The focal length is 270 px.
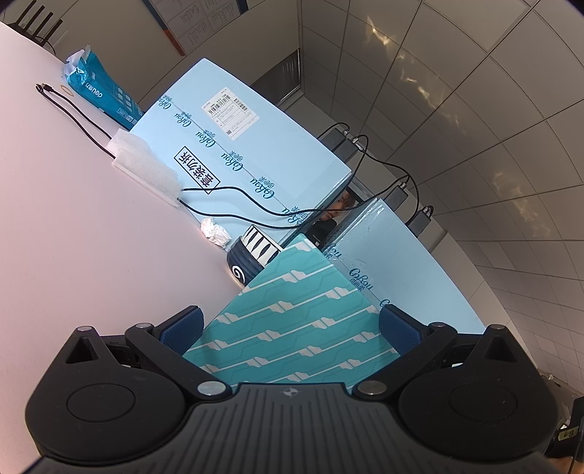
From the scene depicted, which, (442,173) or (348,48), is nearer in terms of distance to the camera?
(348,48)

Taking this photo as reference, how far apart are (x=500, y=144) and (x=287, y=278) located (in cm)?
256.8

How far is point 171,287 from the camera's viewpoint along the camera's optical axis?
0.239 m

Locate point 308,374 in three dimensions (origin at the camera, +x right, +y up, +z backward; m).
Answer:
(0.010, -0.079, -0.152)

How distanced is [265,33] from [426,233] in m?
3.706

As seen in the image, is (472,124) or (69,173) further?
(472,124)

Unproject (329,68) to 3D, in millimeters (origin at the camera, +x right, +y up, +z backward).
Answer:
(488, 2251, -2959)

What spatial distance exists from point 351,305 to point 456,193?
3.573 meters

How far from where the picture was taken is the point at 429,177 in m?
3.273

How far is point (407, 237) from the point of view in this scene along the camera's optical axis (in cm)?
49.3

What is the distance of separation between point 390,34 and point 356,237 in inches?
91.03

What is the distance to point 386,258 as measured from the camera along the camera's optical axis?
0.494 meters

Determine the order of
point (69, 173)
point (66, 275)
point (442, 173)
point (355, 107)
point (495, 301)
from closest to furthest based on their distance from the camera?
point (66, 275) < point (69, 173) < point (442, 173) < point (355, 107) < point (495, 301)

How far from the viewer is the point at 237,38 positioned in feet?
6.870

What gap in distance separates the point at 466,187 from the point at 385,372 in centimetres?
341.2

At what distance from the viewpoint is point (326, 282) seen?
0.151 meters

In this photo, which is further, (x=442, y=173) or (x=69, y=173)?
(x=442, y=173)

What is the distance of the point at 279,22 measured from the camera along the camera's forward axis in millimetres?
2251

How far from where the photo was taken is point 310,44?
107.46 inches

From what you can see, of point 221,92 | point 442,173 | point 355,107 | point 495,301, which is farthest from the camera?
point 495,301

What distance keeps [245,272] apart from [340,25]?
2.852 metres

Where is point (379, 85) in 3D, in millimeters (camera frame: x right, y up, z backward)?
(971, 1757, -2535)

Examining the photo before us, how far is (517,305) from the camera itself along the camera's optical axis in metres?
3.341
